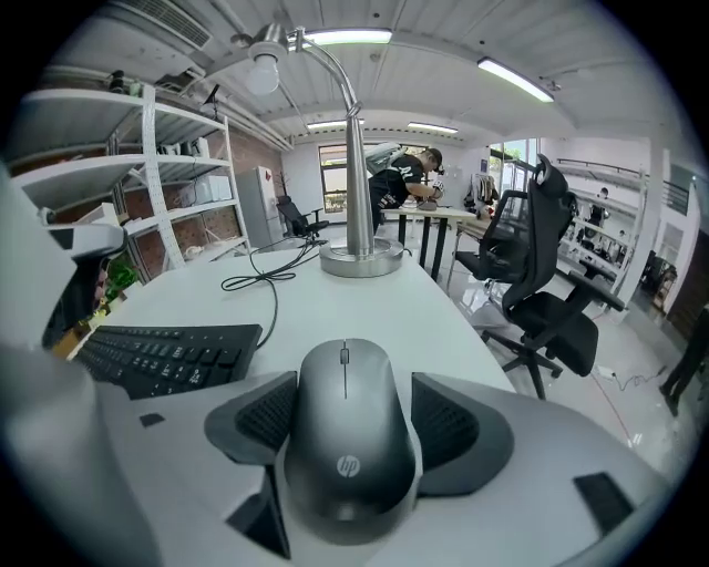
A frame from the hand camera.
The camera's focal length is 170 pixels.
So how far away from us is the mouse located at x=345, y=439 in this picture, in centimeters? 6.1 centimeters
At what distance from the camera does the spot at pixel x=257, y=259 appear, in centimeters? 36.8 centimeters
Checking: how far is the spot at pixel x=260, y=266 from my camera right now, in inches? 12.9 inches
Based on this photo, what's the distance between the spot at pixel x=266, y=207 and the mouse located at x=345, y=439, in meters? 2.893 meters
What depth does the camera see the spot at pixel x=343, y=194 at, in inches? 188.0 inches
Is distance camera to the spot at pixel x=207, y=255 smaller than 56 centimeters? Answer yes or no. no
